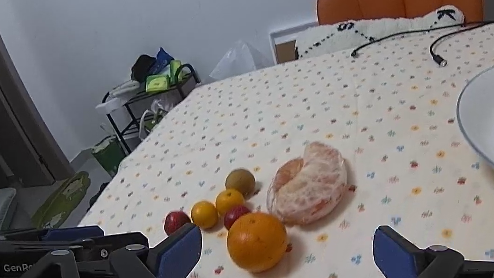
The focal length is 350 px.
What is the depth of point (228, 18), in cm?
179.1
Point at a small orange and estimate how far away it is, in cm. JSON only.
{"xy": [204, 216], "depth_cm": 28.6}
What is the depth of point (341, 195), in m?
0.266
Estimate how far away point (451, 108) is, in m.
0.325
